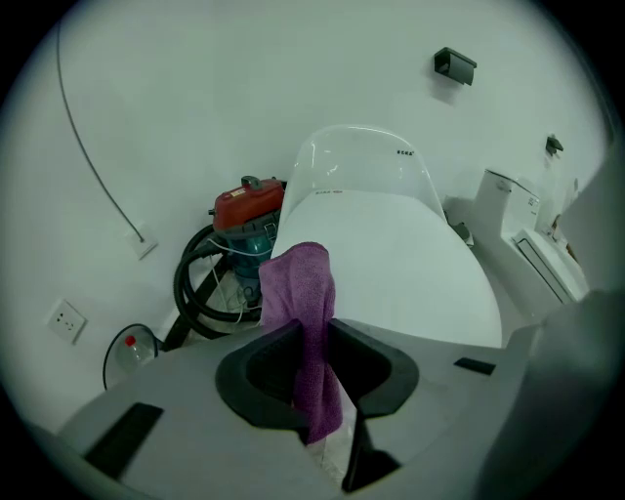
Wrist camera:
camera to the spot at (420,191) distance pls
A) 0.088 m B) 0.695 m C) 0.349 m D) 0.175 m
C)
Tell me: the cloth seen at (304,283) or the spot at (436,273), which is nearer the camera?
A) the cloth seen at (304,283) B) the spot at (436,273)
A)
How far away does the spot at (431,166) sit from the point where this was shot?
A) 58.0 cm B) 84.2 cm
A)
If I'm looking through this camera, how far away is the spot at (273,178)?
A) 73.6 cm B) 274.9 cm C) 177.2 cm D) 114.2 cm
A)
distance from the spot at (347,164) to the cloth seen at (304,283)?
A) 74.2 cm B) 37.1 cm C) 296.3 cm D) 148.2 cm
B)
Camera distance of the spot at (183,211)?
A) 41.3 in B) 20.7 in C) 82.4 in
B)
